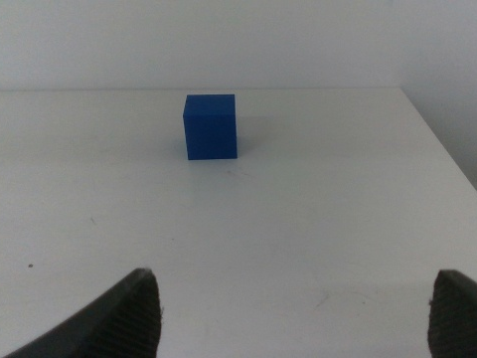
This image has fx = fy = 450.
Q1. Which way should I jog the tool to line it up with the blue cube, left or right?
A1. Hmm, left.

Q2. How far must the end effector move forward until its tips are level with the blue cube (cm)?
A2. Around 34.8 cm to go.

